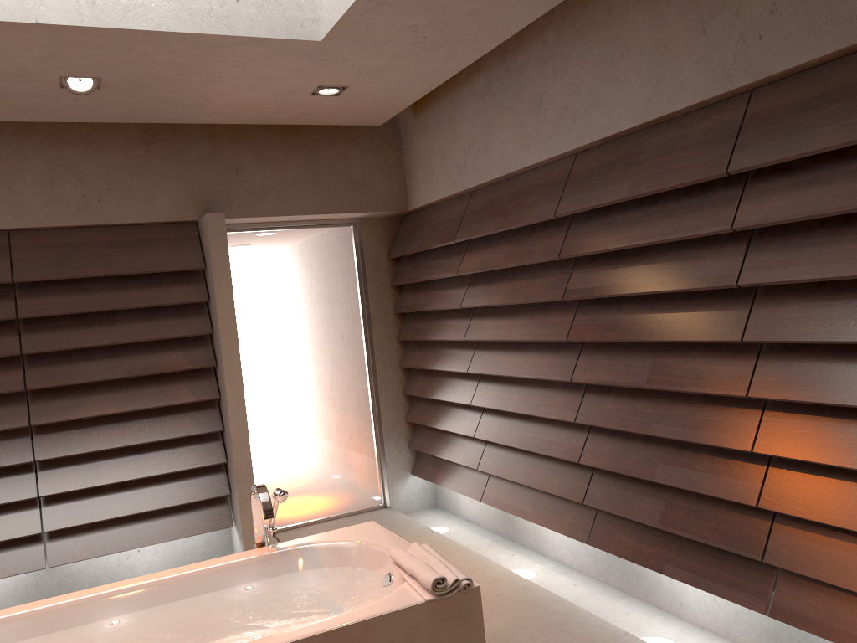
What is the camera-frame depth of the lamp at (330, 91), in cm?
376.3
